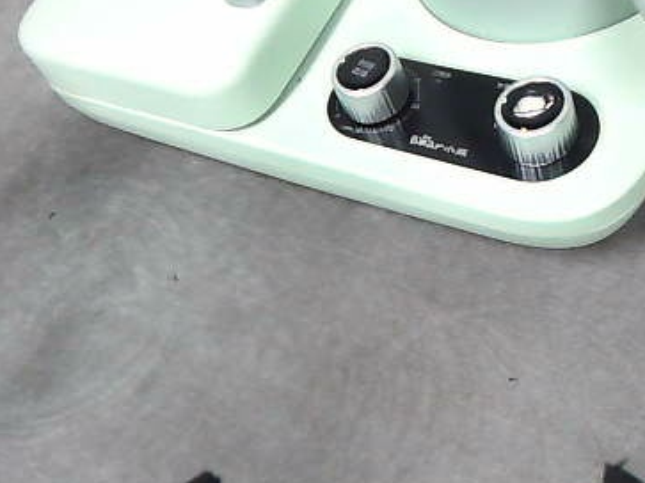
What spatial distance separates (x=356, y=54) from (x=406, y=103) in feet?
0.108

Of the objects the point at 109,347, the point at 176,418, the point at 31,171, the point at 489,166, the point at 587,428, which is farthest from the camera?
the point at 31,171

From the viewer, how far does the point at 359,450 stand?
36.0 centimetres

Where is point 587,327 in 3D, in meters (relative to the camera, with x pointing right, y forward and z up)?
(0.119, 0.351, -0.039)

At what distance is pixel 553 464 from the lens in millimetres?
324

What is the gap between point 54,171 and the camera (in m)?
0.535

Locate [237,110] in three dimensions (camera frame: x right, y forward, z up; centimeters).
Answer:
(-4.1, 40.5, 6.3)

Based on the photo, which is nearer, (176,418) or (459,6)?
(459,6)

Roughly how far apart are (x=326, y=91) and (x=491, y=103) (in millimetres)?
86

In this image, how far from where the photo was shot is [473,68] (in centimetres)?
38.2

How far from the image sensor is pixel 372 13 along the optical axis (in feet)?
1.395

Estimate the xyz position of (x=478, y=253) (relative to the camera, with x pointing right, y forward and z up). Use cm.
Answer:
(7.7, 39.2, -0.5)

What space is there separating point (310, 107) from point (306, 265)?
0.081 meters

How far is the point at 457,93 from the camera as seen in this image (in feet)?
1.231

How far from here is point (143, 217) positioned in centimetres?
48.7

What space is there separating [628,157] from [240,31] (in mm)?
192

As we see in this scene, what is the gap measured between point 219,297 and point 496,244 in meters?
0.150

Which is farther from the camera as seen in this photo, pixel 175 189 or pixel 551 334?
pixel 175 189

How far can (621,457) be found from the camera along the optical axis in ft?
1.034

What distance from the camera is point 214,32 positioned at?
0.407 metres

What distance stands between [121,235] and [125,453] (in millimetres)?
136

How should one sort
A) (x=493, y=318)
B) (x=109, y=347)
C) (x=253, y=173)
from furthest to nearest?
(x=253, y=173), (x=109, y=347), (x=493, y=318)
